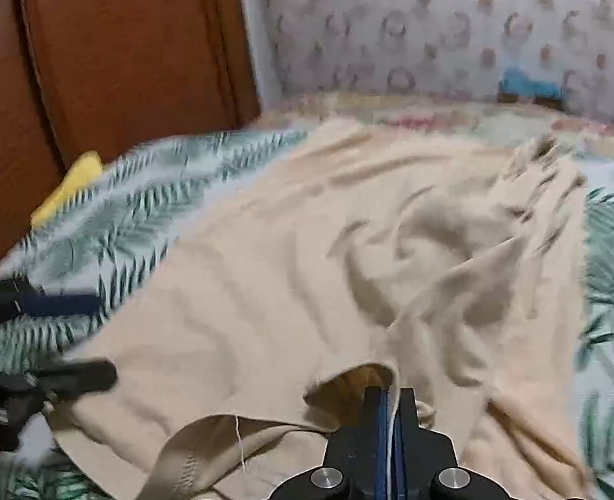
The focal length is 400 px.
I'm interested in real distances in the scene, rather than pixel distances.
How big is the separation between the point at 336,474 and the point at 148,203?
0.399 meters

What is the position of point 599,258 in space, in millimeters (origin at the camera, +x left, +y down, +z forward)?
(-189, 1, 211)

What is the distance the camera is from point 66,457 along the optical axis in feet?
0.562

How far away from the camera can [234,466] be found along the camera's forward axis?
14.5cm

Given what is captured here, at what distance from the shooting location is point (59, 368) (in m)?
0.184

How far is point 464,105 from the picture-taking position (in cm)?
135.9

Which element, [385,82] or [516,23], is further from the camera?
[385,82]

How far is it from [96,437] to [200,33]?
4.490 feet

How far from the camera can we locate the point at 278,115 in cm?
150.1

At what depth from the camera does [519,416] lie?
12.9 cm

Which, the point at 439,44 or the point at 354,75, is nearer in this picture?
the point at 439,44

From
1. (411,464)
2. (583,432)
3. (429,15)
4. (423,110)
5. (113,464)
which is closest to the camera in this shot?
(411,464)

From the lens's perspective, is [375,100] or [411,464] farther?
[375,100]

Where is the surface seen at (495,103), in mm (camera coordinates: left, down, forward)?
(-910, -776, 1782)

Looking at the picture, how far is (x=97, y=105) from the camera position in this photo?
0.939 m

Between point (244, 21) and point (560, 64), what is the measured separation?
167.4 cm

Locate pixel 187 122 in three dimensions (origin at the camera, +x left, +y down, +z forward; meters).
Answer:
(0.412, -0.426, 1.258)

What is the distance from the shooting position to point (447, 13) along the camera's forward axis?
163.4 centimetres

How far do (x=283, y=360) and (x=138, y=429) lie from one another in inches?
3.29

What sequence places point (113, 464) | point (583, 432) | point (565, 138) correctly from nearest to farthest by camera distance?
point (583, 432) → point (113, 464) → point (565, 138)

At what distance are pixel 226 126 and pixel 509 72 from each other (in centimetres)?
135.4

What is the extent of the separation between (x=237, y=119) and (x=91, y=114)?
64.7cm

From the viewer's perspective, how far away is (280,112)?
5.002ft
